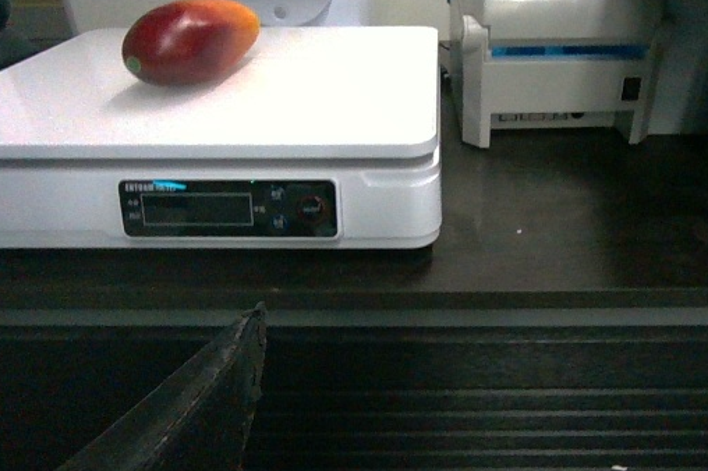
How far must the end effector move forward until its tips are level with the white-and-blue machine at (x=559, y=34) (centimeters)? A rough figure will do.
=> 40
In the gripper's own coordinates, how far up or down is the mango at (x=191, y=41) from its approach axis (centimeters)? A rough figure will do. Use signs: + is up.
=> -3
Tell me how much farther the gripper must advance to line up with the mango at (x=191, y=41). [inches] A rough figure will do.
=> 12
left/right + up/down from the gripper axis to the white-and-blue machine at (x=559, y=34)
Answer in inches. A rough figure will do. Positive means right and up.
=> [3, -2]
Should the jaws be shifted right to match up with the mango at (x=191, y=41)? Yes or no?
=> no
